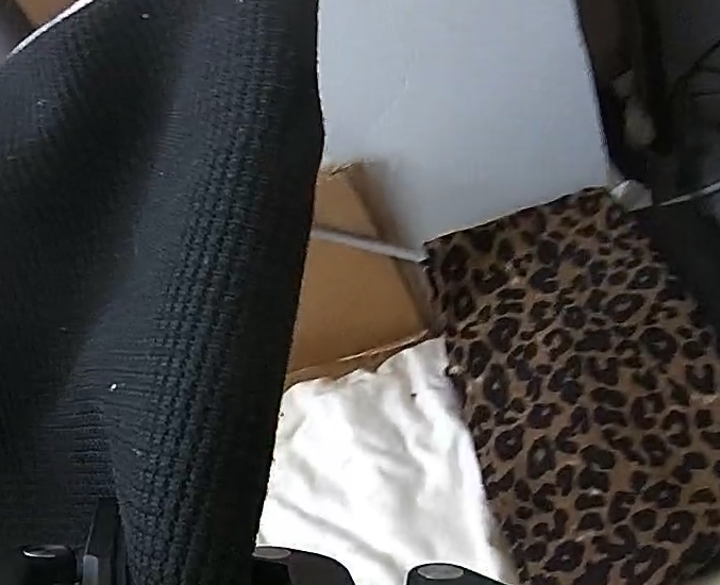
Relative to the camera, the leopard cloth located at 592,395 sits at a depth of 55.4 cm.
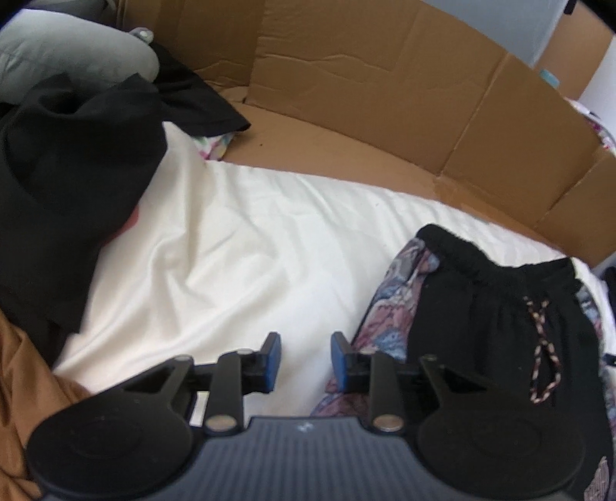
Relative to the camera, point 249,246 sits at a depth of 18.6 cm.
